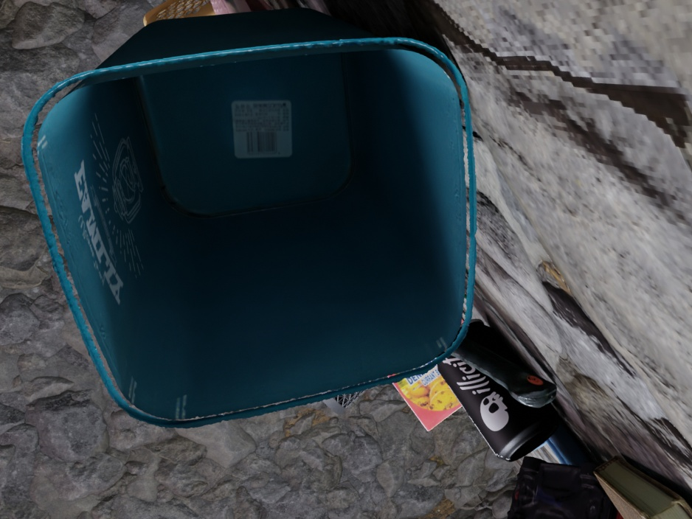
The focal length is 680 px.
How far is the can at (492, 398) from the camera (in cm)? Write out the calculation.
Endpoints: (463, 338), (555, 430)
True span ≈ 14.3 cm
Span in the image = sqrt((555 - 463)^2 + (430 - 338)^2) = 130 px
Distance from the camera = focal length * true span / span in the image = 680 * 14.3 / 130 = 74.8 cm
